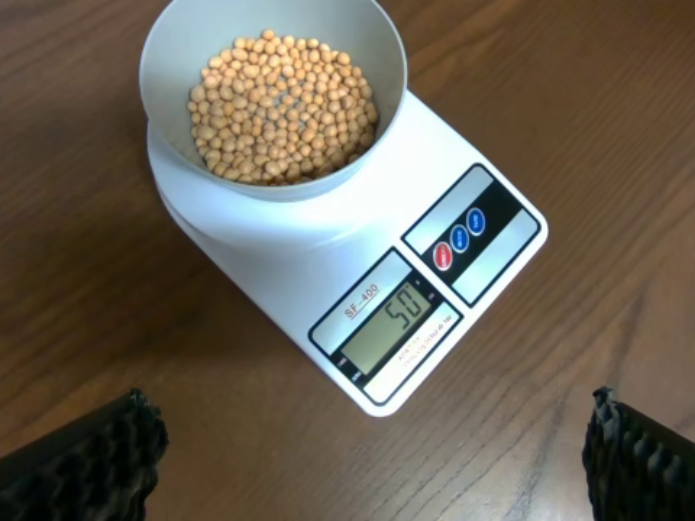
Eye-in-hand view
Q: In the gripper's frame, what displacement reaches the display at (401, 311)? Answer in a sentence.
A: The hand-frame displacement from the fingertips to the display at (401, 311) is 0.012m to the right, 0.064m down and 0.146m forward.
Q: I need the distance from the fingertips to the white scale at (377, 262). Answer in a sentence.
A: The separation between the fingertips and the white scale at (377, 262) measures 0.165m.
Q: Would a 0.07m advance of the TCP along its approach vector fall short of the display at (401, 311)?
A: Yes.
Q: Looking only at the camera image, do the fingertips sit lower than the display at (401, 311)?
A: Yes.
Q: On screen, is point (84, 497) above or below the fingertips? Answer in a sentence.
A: Point (84, 497) appears below the fingertips in the image.
